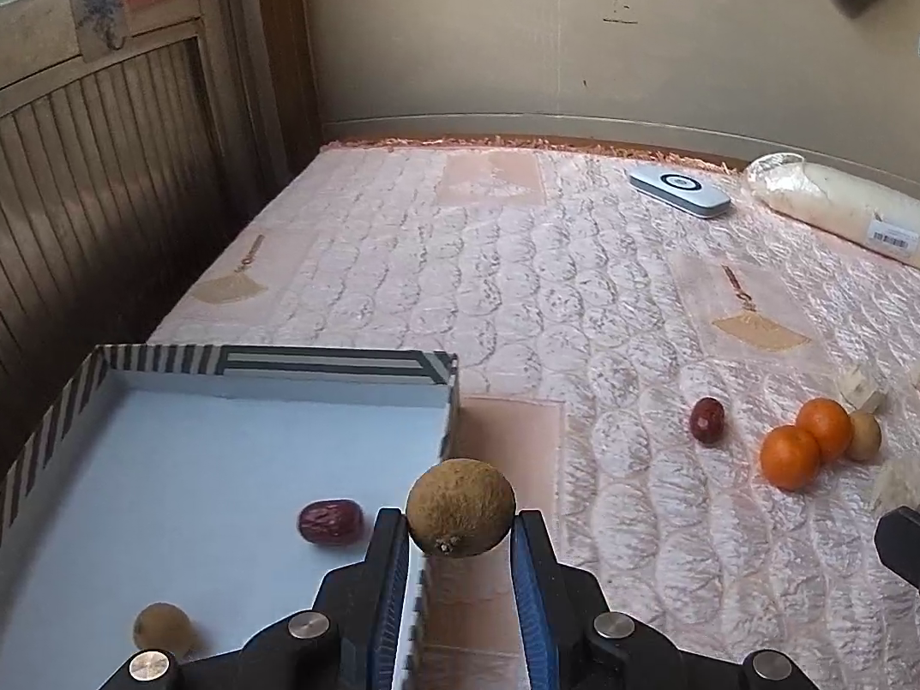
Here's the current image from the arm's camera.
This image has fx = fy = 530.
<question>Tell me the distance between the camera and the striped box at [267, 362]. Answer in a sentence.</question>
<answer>The depth is 26.4 centimetres.</answer>
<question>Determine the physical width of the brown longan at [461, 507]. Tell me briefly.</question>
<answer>Maybe 2.5 centimetres.</answer>
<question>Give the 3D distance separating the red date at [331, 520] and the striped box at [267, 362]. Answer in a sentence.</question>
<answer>They're about 10.2 centimetres apart.</answer>
